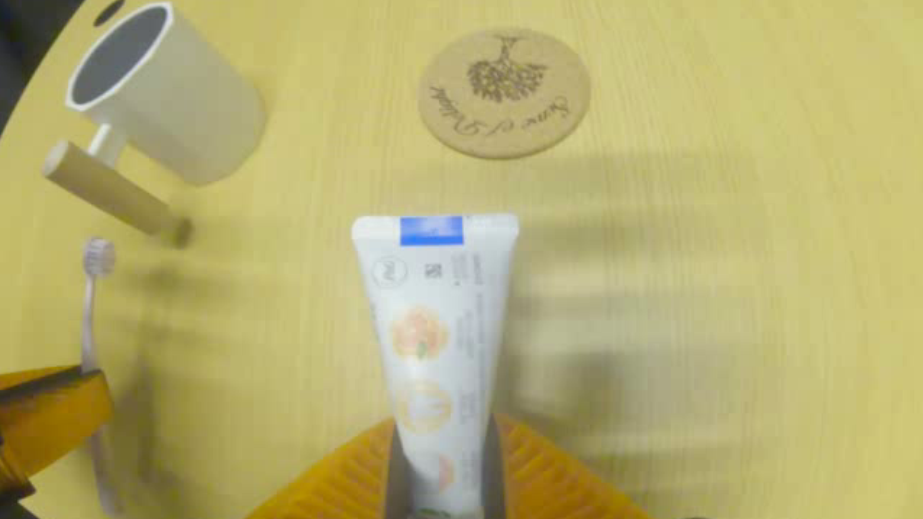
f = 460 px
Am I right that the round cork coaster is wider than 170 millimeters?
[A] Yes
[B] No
[B]

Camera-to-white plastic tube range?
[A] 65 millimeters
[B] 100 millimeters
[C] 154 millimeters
[B]

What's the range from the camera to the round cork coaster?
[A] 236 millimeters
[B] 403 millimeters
[A]

